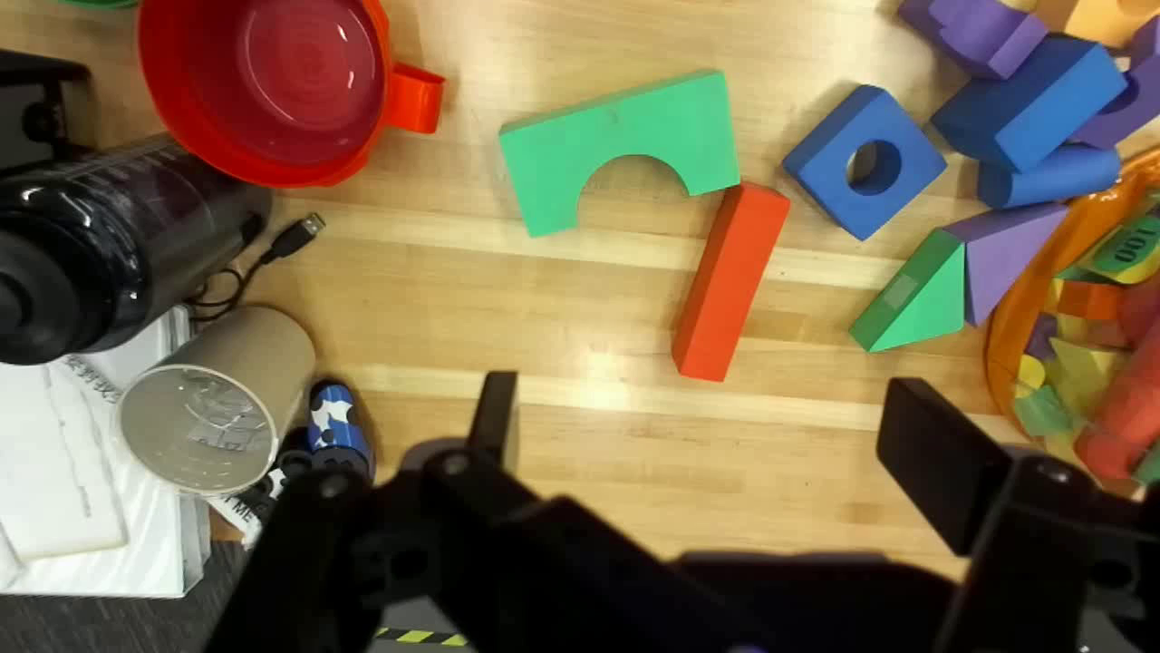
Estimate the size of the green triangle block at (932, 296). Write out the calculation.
True size ≈ 8.5 cm
Opposite edges: (888, 348), (965, 258)
Size in the image = √((965 - 888)² + (348 - 258)²) = 118 px
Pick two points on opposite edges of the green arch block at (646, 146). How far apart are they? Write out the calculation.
True size ≈ 14.9 cm
Opposite edges: (512, 181), (731, 125)
Size in the image = √((731 - 512)² + (181 - 125)²) = 226 px
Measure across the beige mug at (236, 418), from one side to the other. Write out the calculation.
True size ≈ 9.4 cm
Opposite edges: (184, 345), (270, 466)
Size in the image = √((270 - 184)² + (466 - 345)²) = 148 px
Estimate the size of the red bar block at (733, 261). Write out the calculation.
True size ≈ 14.9 cm
Opposite edges: (690, 377), (762, 187)
Size in the image = √((762 - 690)² + (377 - 187)²) = 203 px
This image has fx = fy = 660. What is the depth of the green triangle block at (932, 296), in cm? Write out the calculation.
Distance = focal length · true size / size in the image = 660 · 8.5 / 118 = 47.5 cm
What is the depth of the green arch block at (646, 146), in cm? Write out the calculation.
Distance = focal length · true size / size in the image = 660 · 14.9 / 226 = 43.5 cm
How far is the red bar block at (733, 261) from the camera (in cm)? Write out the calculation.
Distance = focal length · true size / size in the image = 660 · 14.9 / 203 = 48.4 cm
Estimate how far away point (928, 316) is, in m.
0.505
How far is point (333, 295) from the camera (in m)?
0.508
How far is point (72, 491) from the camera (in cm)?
49.6
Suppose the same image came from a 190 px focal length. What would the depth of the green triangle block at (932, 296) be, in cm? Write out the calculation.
Distance = focal length · true size / size in the image = 190 · 8.5 / 118 = 13.7 cm
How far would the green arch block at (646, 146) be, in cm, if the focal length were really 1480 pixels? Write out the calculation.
Distance = focal length · true size / size in the image = 1480 · 14.9 / 226 = 97.6 cm
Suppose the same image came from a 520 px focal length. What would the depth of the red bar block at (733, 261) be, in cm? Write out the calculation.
Distance = focal length · true size / size in the image = 520 · 14.9 / 203 = 38.2 cm
